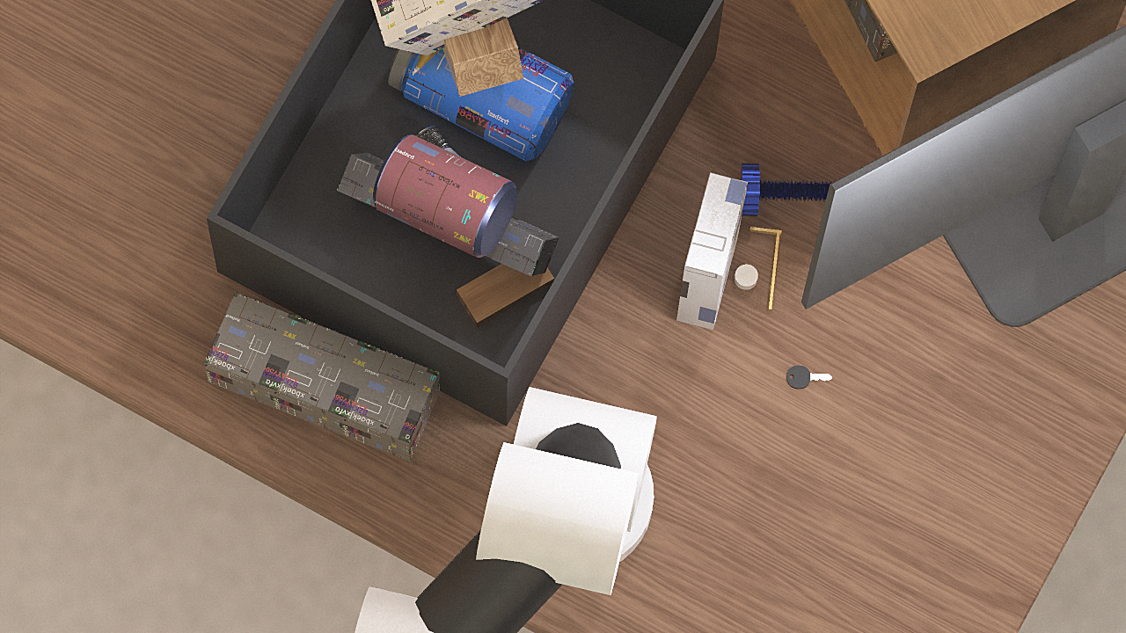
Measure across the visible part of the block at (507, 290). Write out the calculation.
Real size ~ 4.0 cm
Edge pixels: (494, 267), (516, 305)
Apparent size = sqrt((516 - 494)**2 + (305 - 267)**2) = 44 px
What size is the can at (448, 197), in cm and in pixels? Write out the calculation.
Real size ~ 12.4 cm
Edge pixels: (382, 166), (508, 225)
Apparent size = sqrt((508 - 382)**2 + (225 - 166)**2) = 139 px
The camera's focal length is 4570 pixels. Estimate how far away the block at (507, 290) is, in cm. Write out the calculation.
Depth = focal length * real size / apparent size = 4570 * 4.0 / 44 = 415.5 cm
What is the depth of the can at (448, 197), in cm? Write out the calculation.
Depth = focal length * real size / apparent size = 4570 * 12.4 / 139 = 407.7 cm
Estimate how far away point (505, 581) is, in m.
3.72
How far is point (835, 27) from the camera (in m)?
4.22
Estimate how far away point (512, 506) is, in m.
3.70
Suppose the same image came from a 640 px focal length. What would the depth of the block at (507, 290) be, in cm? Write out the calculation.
Depth = focal length * real size / apparent size = 640 * 4.0 / 44 = 58.2 cm
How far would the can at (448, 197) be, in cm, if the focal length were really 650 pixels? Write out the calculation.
Depth = focal length * real size / apparent size = 650 * 12.4 / 139 = 58.0 cm
